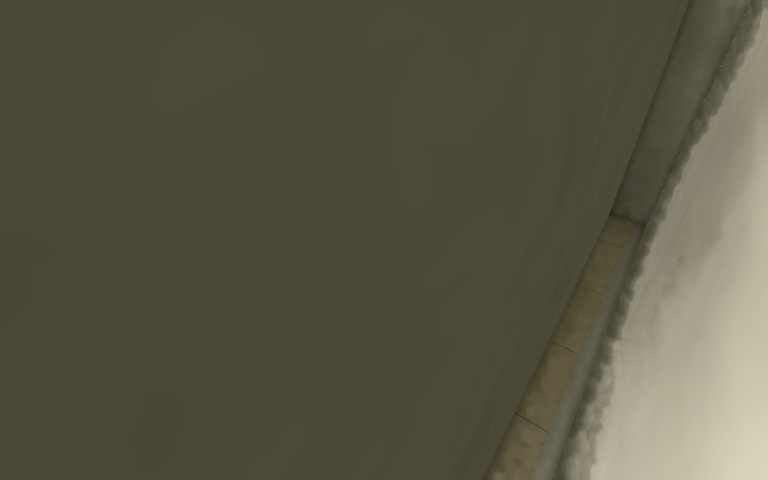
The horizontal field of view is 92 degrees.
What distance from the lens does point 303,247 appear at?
227 mm

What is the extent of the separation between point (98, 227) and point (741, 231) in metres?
0.797

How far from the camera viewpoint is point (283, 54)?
17.2cm

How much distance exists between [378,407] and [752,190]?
697 millimetres

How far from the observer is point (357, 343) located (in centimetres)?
32.6

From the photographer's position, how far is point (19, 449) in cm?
13.9

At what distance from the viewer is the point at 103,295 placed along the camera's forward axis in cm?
14.4

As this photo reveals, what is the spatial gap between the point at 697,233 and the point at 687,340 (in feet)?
1.407

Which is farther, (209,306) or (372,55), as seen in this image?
(372,55)

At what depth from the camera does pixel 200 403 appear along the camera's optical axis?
0.203 meters

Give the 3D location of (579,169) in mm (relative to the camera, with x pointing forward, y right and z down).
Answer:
(1026, 541, -195)

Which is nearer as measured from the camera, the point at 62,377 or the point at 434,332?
the point at 62,377

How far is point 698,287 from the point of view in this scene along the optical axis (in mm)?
691

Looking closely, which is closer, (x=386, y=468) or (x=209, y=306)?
(x=209, y=306)

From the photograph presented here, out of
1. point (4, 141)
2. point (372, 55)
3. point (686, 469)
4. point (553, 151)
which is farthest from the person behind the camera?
point (553, 151)

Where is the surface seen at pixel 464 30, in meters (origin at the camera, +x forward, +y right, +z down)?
(0.292, 0.063, -0.165)

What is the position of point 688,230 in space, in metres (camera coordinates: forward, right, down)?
(1.050, 0.862, -0.027)

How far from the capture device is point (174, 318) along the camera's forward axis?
0.173 m

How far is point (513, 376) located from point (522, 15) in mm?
1405

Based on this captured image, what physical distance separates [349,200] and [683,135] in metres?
3.459

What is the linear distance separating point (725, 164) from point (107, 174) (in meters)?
1.244

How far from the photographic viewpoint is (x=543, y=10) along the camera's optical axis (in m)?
0.412

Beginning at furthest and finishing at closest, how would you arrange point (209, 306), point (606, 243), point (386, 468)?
point (606, 243) > point (386, 468) > point (209, 306)
